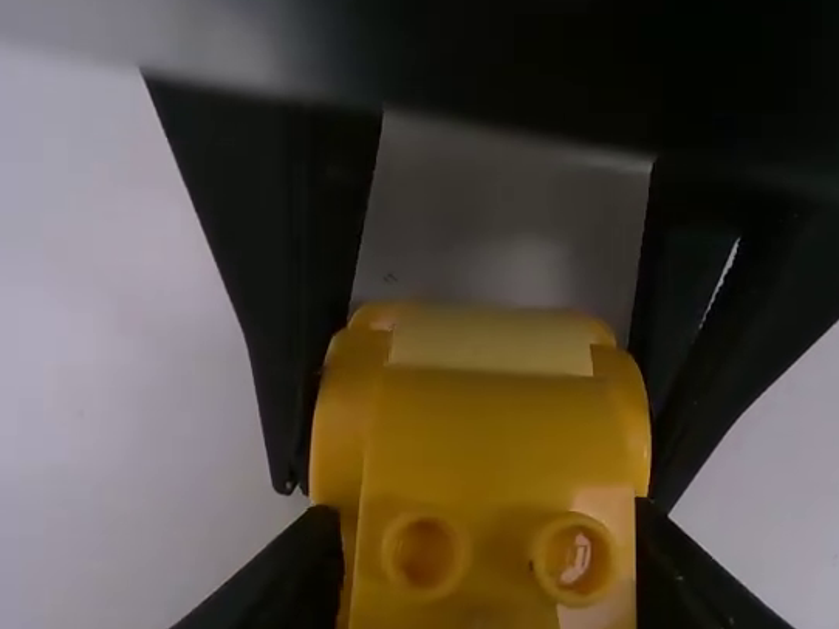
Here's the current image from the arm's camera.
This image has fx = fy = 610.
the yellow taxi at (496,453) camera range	0.08 m
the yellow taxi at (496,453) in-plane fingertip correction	Right: 0.00 m, then up: 0.02 m
